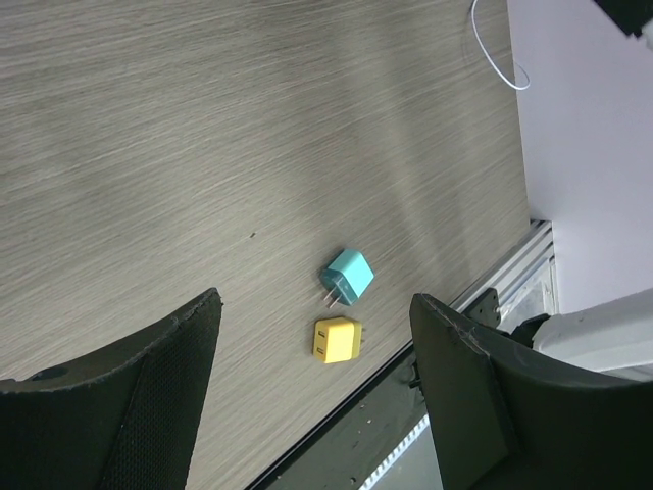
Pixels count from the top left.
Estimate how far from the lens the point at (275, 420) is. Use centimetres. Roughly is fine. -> 41 cm.
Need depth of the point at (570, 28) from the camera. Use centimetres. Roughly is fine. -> 56 cm.
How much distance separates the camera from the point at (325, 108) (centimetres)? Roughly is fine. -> 39 cm.
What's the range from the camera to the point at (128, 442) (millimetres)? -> 75 mm.
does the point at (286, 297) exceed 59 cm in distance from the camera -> No.
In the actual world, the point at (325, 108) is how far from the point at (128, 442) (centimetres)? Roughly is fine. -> 36 cm.
